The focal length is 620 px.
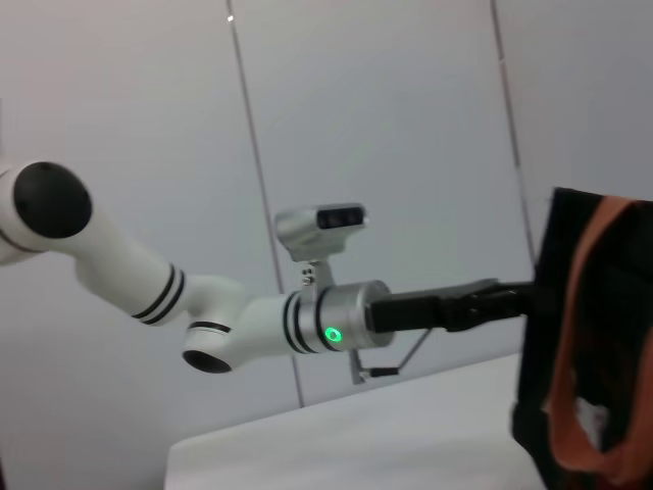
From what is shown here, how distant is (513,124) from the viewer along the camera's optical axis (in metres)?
0.977

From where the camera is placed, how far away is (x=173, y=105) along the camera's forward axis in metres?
0.859

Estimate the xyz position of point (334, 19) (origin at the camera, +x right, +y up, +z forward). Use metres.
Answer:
(0.001, 0.333, 0.912)

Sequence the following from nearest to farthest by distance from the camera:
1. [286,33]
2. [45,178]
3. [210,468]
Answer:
[45,178], [210,468], [286,33]

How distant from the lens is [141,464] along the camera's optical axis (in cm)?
86.4

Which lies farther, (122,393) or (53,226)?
(122,393)

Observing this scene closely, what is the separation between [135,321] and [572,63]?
0.680 meters

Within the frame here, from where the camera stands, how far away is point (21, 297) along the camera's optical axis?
0.822 meters

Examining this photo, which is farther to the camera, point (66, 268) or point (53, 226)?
point (66, 268)

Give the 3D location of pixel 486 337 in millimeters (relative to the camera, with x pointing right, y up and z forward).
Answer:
(245, -146, 993)

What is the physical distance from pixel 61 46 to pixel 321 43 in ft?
1.159

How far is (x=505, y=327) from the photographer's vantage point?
0.999m

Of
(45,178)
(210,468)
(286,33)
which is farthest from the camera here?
(286,33)

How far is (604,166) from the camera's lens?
0.793 metres

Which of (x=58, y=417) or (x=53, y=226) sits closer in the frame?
(x=53, y=226)

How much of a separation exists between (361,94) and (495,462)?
54.5cm

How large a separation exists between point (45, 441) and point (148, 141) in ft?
1.398

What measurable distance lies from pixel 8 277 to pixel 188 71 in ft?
1.191

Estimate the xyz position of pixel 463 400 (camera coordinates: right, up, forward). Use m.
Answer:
(0.178, -0.210, 0.846)

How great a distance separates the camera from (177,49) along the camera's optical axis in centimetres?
85.6

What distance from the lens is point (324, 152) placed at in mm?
916

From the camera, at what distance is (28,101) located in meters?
0.812

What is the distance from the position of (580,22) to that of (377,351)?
53.3cm
